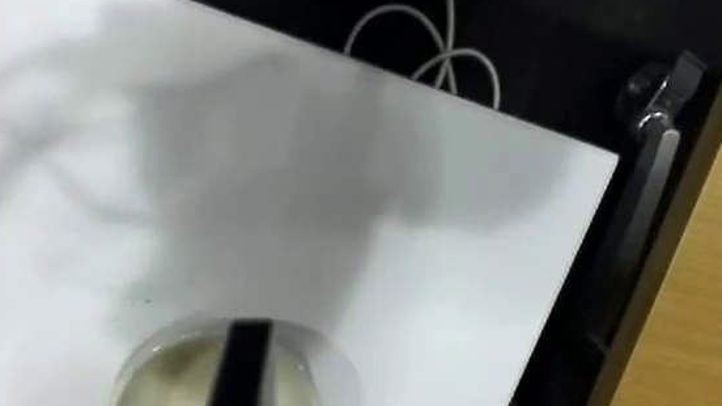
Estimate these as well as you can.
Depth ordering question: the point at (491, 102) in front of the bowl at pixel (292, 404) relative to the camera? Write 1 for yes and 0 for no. 0
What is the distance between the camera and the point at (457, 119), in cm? 62.8 cm or so.
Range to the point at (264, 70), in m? The depth is 0.592 m.
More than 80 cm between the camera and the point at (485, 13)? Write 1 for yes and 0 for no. 1
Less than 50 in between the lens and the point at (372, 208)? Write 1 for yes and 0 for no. 1
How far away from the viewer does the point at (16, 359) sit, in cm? Estimated at 60.9 cm.
